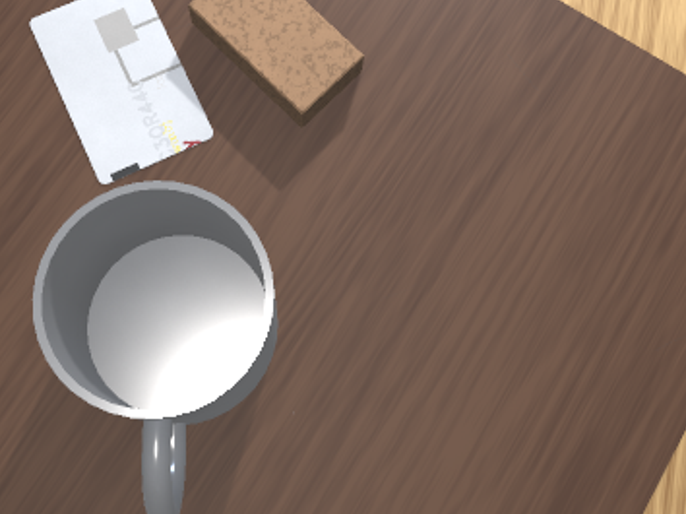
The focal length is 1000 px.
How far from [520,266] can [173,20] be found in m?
0.192

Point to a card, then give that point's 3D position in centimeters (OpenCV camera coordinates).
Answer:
[121, 80], at (-9.9, -7.9, 44.7)

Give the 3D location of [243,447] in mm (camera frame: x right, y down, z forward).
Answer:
(-41, 78, 420)

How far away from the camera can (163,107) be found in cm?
44.5

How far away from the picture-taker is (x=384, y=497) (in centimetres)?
41.9

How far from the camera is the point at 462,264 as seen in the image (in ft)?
1.440

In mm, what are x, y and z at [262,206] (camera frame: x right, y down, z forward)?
(-35, -22, 440)

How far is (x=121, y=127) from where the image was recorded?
443 millimetres

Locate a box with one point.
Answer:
(276, 37)

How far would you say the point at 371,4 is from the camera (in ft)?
1.510

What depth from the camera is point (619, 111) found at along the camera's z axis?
45.6 centimetres

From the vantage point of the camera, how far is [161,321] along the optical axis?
1.393ft

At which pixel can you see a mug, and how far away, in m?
(157, 317), 0.425 m

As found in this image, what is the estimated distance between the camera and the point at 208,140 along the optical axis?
0.444m
